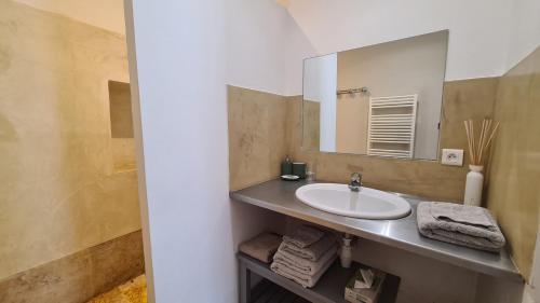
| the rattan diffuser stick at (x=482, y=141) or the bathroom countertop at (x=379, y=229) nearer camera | the bathroom countertop |
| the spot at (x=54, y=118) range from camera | 136.9 cm |
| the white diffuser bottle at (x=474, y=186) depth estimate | 105.7 cm |
